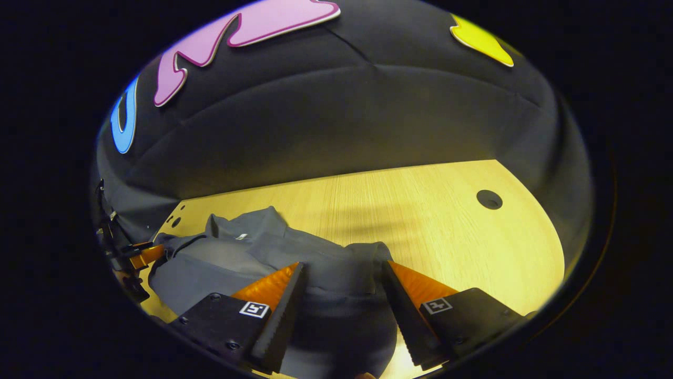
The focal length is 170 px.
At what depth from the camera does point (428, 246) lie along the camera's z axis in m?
0.180

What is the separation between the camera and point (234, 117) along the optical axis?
0.208 m

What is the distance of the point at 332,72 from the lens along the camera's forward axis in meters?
0.163

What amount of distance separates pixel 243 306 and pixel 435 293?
0.116 metres

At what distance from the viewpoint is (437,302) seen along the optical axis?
0.060m

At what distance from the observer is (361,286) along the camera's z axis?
14.9 centimetres

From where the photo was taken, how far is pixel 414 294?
8.1cm

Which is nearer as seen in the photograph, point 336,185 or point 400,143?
point 400,143

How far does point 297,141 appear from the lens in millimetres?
264

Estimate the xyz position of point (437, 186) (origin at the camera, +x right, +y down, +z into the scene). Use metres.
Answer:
(0.174, -0.015, 0.258)

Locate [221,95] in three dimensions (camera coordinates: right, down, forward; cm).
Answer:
(-17.6, -17.0, 16.6)

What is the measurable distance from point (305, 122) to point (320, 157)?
0.083m

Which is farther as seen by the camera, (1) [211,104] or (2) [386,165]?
(2) [386,165]

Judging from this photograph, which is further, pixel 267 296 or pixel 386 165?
pixel 386 165

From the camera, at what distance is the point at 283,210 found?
0.300 metres

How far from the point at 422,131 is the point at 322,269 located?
0.273m

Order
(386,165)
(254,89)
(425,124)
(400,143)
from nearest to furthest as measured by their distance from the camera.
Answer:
(254,89) → (425,124) → (400,143) → (386,165)

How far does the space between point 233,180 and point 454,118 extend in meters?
0.483

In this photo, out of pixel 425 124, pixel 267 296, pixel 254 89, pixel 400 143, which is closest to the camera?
pixel 267 296

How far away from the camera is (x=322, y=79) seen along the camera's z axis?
6.74 inches

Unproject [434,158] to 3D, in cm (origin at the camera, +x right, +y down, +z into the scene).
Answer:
(19.3, -8.0, 28.9)

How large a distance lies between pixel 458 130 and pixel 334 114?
0.725 feet

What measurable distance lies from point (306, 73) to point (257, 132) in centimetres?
13.6
